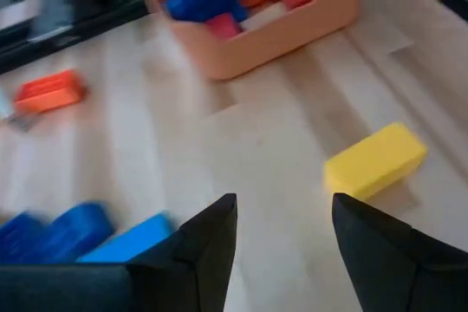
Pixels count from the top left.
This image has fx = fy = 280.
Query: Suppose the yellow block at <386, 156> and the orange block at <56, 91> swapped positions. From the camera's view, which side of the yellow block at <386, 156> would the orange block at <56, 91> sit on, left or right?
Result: right
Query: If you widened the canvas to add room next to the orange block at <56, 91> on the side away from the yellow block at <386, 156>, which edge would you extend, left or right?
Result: left
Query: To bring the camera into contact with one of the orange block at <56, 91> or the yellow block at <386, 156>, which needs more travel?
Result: the orange block
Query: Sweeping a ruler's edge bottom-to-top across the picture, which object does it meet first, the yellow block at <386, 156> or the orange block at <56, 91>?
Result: the yellow block
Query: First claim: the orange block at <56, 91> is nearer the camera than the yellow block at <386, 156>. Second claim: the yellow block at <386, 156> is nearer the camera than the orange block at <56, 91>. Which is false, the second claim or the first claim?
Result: the first claim
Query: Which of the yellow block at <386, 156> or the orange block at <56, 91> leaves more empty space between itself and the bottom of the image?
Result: the orange block
